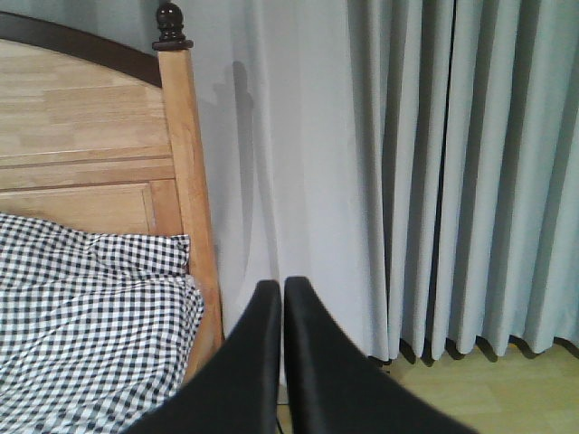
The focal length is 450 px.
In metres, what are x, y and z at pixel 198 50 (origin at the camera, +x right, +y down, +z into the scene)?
(-0.208, -0.375, 1.140)

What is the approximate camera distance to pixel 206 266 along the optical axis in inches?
45.43

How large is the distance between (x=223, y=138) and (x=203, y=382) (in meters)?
1.15

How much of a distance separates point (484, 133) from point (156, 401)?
1063 millimetres

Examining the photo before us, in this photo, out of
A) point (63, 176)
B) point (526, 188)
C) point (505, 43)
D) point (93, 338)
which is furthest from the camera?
point (526, 188)

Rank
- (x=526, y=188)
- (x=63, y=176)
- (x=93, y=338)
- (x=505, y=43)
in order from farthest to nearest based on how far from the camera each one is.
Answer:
(x=526, y=188) → (x=505, y=43) → (x=63, y=176) → (x=93, y=338)

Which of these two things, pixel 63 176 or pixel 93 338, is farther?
pixel 63 176

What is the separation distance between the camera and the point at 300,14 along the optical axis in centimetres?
110.1

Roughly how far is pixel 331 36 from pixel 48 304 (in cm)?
88.0

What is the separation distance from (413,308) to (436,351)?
160mm

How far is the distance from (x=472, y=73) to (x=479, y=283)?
2.095ft

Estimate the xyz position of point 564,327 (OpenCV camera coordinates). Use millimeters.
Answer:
(946, 431, 1514)

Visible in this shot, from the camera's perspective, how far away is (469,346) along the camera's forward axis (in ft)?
4.90

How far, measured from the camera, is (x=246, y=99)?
3.842ft

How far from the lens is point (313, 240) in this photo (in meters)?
1.22

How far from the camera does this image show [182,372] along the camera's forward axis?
861 millimetres

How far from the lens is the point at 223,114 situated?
3.893 ft

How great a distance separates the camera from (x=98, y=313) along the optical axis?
0.91 meters

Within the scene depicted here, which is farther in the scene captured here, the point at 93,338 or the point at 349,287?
the point at 349,287

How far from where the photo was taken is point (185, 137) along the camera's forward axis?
1.05 m

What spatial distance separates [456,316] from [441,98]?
28.70 inches

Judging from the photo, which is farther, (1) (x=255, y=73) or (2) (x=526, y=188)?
(2) (x=526, y=188)

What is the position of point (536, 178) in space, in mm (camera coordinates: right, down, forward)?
(743, -59, 1325)
